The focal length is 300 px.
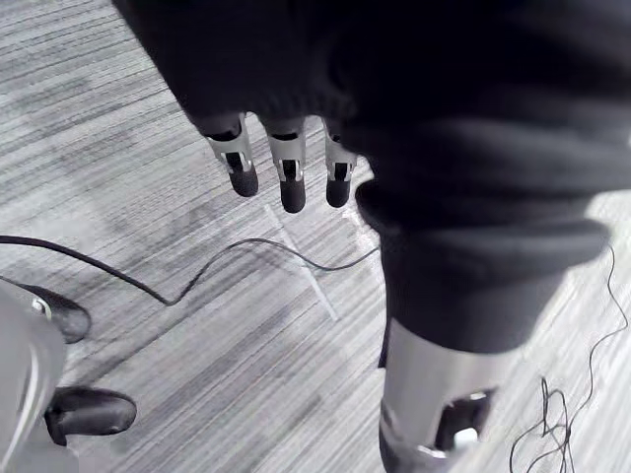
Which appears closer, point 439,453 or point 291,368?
point 439,453

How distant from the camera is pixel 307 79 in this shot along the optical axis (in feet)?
0.20

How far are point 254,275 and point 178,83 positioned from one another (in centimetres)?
56.9

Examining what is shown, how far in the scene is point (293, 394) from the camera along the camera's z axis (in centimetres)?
65.9

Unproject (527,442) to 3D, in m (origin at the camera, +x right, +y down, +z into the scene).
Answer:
(0.756, 0.724, 1.105)

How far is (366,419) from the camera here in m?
0.75

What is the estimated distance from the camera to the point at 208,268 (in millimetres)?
584

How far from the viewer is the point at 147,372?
21.31 inches

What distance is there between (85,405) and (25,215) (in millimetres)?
318

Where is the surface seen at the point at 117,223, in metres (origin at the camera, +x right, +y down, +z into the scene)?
(-0.361, -0.042, 0.527)

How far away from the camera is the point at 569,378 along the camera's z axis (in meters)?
1.23

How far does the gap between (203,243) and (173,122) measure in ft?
0.77

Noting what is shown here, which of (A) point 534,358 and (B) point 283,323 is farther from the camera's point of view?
(A) point 534,358

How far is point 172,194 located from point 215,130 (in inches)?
20.64

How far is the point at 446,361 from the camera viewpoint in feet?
0.22

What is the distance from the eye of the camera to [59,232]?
49.4 cm

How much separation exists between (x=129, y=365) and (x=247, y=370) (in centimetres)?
21.0

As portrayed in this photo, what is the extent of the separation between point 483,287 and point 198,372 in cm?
63.0

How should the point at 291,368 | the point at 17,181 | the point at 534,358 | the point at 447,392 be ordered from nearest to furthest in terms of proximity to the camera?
the point at 447,392
the point at 17,181
the point at 291,368
the point at 534,358

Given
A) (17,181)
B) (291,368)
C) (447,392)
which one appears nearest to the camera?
(447,392)

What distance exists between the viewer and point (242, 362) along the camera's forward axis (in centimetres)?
60.9

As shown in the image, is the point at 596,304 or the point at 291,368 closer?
the point at 291,368

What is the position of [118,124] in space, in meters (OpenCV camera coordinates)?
(-0.363, -0.217, 0.532)
